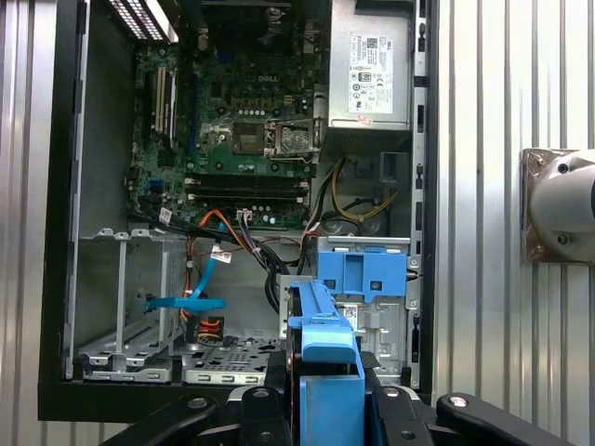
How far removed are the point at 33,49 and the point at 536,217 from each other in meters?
0.739

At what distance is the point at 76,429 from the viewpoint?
502mm

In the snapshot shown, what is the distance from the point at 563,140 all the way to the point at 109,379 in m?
0.640

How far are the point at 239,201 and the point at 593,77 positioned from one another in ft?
1.746

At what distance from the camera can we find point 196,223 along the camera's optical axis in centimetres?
48.8

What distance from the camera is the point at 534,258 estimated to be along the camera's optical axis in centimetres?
50.3

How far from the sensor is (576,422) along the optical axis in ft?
1.667

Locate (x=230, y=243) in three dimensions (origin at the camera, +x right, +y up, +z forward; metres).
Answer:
(-0.080, -0.020, 0.452)

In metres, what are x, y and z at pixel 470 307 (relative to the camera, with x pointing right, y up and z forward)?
(0.245, -0.111, 0.511)

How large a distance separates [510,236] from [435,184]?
0.251m

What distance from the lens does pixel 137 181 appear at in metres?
0.488

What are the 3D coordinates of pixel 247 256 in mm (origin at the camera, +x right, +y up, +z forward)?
(-65, -41, 505)

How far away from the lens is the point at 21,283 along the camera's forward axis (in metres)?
0.507

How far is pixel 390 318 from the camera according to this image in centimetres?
34.5

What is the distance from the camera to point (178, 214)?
49.0 cm

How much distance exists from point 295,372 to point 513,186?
50.9cm

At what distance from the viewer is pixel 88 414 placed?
1.087 feet

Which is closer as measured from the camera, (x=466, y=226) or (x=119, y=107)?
(x=119, y=107)

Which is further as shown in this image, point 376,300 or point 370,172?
point 370,172

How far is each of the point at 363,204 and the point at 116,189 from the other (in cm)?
31.5

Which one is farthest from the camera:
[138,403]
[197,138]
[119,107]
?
[197,138]

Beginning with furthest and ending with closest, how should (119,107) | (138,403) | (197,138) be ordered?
(197,138) → (119,107) → (138,403)

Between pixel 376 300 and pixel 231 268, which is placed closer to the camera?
pixel 376 300
